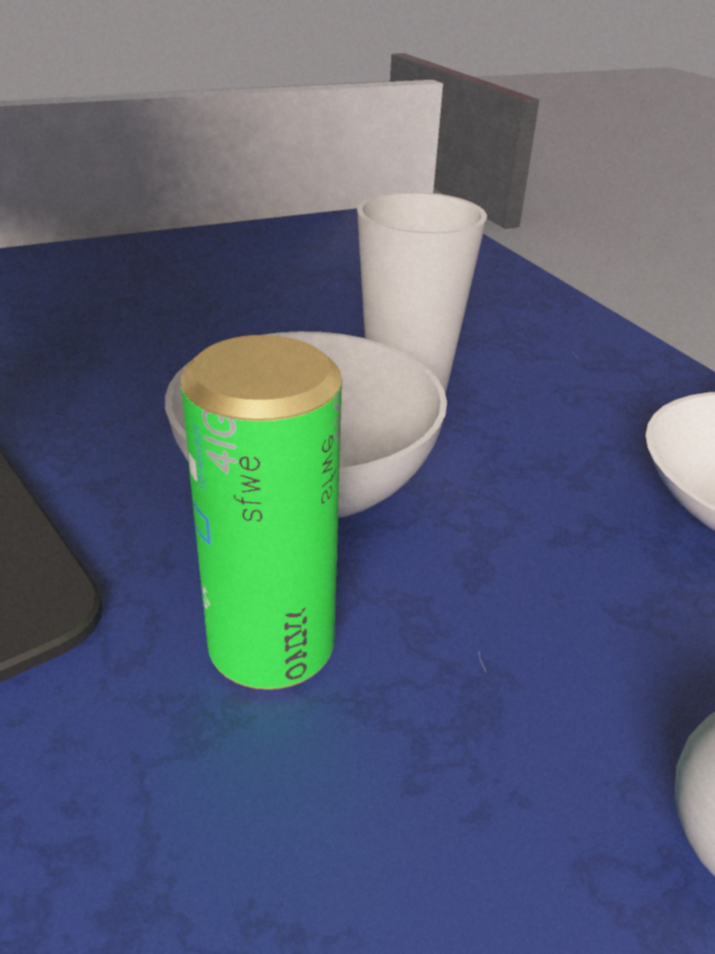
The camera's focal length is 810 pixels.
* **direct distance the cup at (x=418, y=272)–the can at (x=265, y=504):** 23.2 cm
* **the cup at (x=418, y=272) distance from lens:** 45.1 cm
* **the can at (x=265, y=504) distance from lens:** 26.5 cm
